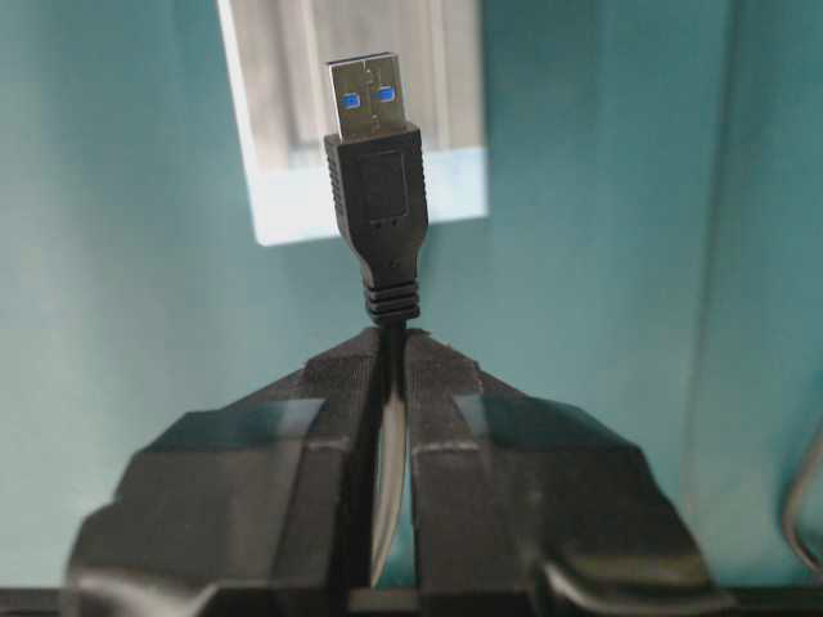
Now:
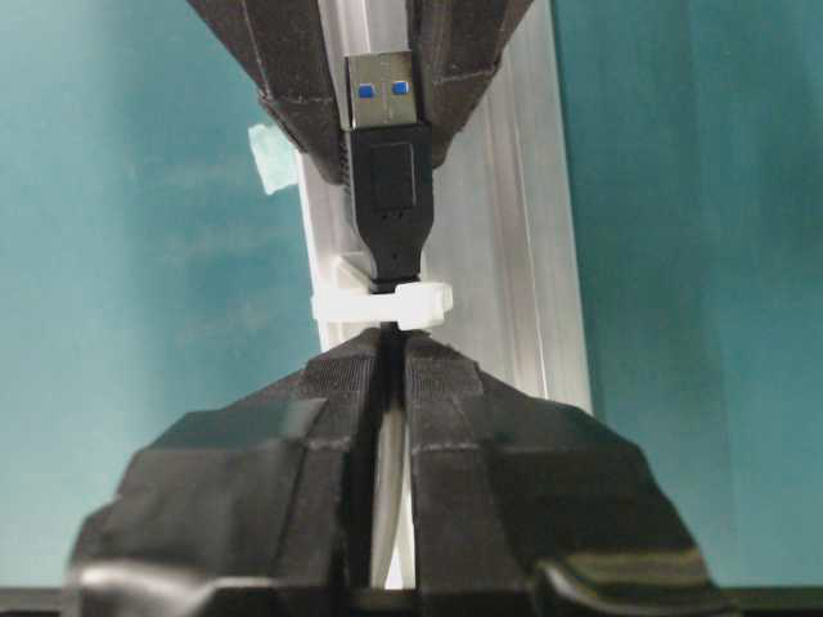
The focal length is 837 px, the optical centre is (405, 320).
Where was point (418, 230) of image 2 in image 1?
moved
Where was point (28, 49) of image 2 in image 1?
out of view
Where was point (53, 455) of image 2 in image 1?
out of view
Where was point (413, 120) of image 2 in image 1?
moved
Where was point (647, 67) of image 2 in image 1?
out of view
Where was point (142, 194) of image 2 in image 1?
out of view
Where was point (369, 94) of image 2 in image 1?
moved
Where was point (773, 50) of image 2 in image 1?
out of view
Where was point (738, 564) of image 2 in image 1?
[607, 154]
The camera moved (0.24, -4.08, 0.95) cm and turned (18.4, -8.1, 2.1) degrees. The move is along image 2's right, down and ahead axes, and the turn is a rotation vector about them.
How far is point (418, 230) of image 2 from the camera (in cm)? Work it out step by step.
In image 1: it moved, so can't triangulate
Estimated depth ~ 15.9 cm
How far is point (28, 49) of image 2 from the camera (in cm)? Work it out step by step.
In image 1: out of view, so can't triangulate
Estimated depth ~ 19.9 cm
